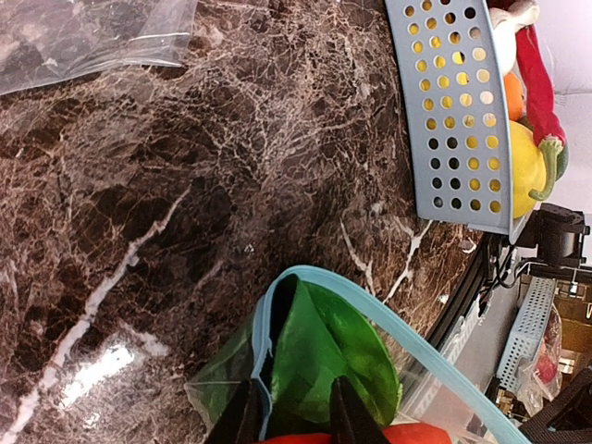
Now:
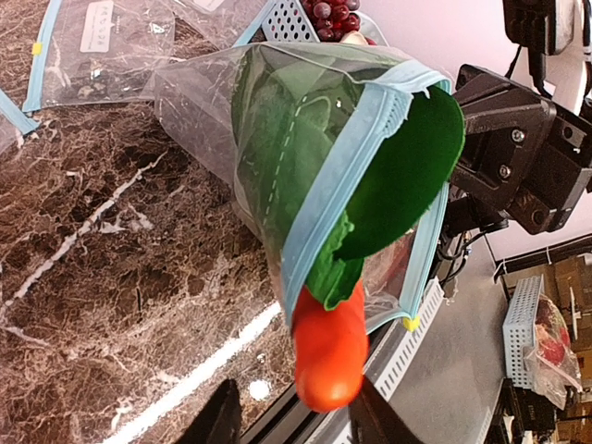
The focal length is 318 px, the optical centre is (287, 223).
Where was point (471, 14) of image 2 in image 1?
out of view
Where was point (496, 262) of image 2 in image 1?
[522, 259]
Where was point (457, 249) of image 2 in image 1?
[503, 264]
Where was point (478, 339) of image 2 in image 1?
[488, 347]
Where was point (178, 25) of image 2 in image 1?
out of view
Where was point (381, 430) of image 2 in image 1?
on the gripper
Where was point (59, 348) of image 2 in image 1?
out of view
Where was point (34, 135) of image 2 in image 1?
out of view
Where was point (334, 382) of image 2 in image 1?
moved
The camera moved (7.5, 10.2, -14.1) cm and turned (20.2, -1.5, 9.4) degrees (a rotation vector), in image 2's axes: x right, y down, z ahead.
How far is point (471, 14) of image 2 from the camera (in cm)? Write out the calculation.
Same point in image 1: out of view, so can't triangulate
Depth ≈ 50.9 cm
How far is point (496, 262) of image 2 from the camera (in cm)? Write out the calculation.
Same point in image 1: (522, 259)
Lens distortion: too large to triangulate
Depth ≈ 71.4 cm
